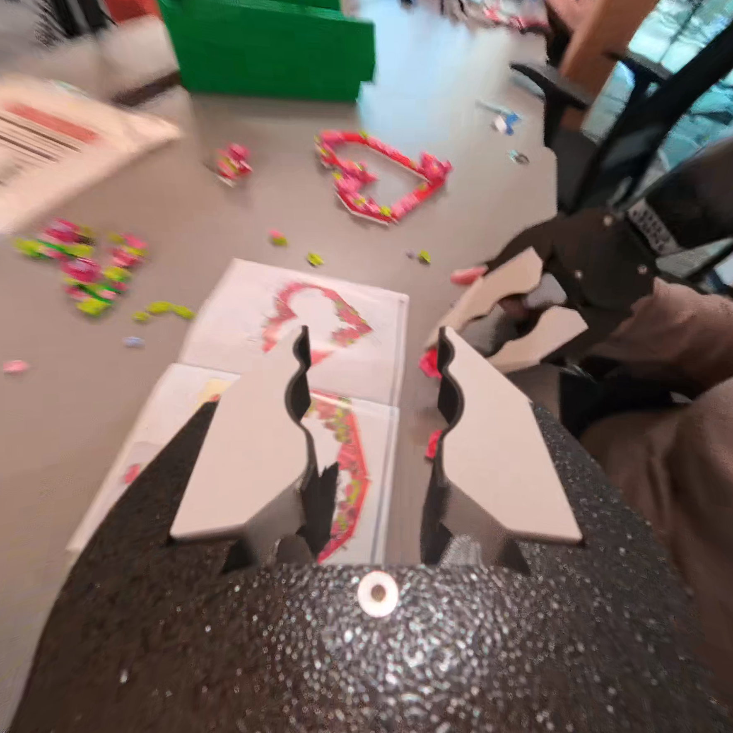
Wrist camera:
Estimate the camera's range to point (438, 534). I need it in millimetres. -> 219mm
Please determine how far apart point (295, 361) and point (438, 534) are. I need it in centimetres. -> 17.1cm
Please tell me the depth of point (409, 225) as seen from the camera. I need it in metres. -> 0.393m
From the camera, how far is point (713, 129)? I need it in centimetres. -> 305.6cm
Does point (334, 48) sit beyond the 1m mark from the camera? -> no
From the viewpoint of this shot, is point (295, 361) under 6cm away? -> no
